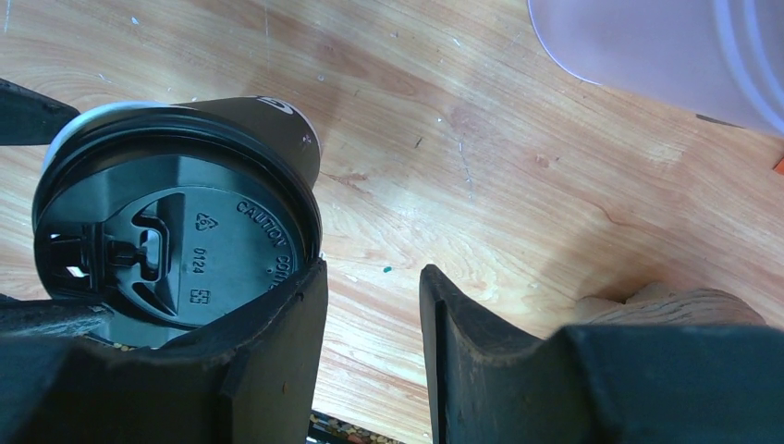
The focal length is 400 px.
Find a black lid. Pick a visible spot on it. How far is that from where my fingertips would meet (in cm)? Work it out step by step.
Where the fingertips would meet: at (372, 268), depth ≈ 14.9 cm
Black lid: at (177, 222), depth ≈ 11.9 cm
Forward = object depth − fingertip depth = 11.9 − 14.9 = -3.0 cm
Right of the fingertips ≈ -5.8 cm
Down from the fingertips ≈ -1.7 cm
Distance = √(forward² + right² + down²) = √((-3.0)² + (-5.8)² + (-1.7)²) = 6.7 cm
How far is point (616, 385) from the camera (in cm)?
3.1
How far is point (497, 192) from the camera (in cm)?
23.8
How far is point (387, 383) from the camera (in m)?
0.311
